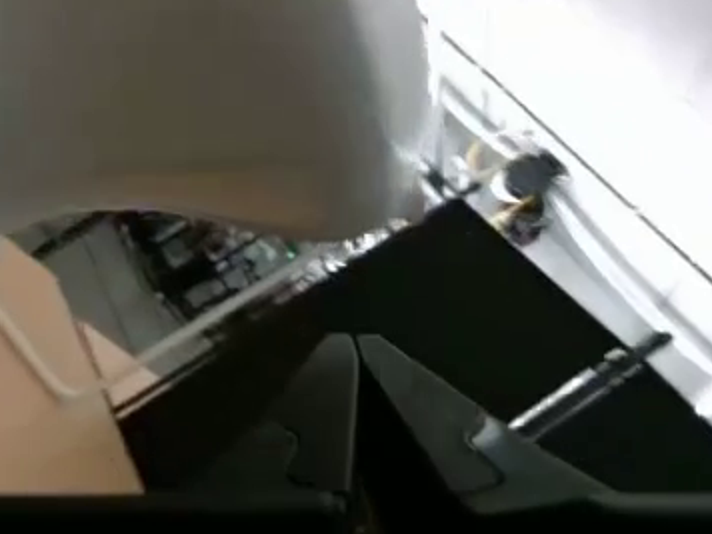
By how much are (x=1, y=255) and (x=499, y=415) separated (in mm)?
935

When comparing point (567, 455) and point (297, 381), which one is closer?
point (297, 381)

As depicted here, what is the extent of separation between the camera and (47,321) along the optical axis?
1.16m

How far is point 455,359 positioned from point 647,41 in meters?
2.12

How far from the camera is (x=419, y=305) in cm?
130.5

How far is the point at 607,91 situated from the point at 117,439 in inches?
108.63

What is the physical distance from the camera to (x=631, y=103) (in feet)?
9.93

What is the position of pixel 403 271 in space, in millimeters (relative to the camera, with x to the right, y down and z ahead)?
(92, 7, 1355)

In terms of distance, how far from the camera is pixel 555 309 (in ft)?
4.11

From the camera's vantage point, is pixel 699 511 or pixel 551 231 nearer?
pixel 699 511

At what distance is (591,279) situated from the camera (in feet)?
12.95

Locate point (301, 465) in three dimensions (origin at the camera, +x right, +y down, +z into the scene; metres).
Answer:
(-0.006, 0.019, 0.063)

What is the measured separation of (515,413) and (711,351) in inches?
112.44

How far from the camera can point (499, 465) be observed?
6.5 cm

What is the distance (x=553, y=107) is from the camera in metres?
3.52

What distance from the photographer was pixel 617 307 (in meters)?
3.84

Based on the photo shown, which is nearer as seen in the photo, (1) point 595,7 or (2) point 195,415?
(2) point 195,415

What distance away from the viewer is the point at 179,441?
1240mm

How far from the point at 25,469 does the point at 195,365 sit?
20.71 inches

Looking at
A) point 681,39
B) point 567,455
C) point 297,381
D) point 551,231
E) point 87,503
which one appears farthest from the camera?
point 551,231

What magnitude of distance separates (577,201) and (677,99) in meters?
1.06

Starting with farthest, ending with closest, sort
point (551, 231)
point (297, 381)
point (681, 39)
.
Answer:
point (551, 231) → point (681, 39) → point (297, 381)

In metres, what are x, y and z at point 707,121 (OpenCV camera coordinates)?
(1.403, -0.592, 2.740)
